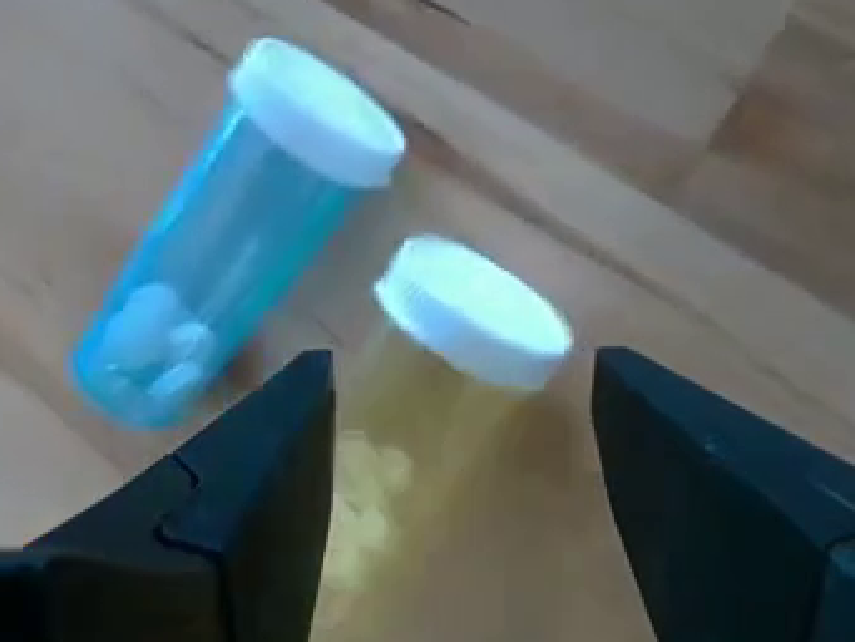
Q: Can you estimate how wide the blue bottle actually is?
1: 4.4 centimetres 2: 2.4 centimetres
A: 2: 2.4 centimetres
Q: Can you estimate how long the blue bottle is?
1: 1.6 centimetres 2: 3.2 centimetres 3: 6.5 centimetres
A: 3: 6.5 centimetres
